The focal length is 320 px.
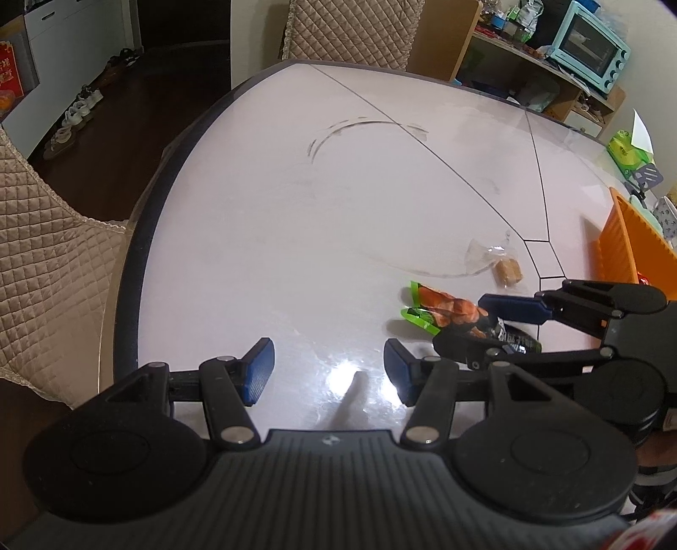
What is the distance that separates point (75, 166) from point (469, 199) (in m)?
1.777

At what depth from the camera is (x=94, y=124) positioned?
1.357 m

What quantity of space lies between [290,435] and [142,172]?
4.872 feet

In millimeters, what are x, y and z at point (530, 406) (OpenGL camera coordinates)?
(50, -35, -62)

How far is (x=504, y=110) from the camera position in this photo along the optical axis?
1.507 feet

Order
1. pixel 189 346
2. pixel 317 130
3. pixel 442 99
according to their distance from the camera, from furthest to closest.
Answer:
1. pixel 442 99
2. pixel 317 130
3. pixel 189 346

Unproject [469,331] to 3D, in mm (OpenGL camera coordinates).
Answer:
(87, -40, -182)

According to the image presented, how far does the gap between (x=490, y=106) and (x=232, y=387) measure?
0.574 metres

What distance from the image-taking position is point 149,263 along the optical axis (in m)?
0.207

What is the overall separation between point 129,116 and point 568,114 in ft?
7.323

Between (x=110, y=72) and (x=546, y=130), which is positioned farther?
(x=110, y=72)

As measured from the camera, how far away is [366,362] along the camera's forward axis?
19.5 cm

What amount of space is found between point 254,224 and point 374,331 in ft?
0.392

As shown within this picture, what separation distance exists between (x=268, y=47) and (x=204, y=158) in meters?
1.108

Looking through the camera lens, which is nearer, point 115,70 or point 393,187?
point 393,187

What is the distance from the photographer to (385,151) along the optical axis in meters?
0.312

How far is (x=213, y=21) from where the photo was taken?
1.854m

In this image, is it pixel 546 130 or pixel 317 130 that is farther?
pixel 546 130

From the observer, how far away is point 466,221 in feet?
0.908

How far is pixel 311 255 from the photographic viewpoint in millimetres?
231

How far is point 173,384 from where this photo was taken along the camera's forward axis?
8.7 cm

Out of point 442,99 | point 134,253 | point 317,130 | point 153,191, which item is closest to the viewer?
point 134,253

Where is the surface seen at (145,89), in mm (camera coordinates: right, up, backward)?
(-1235, 1193, -1587)
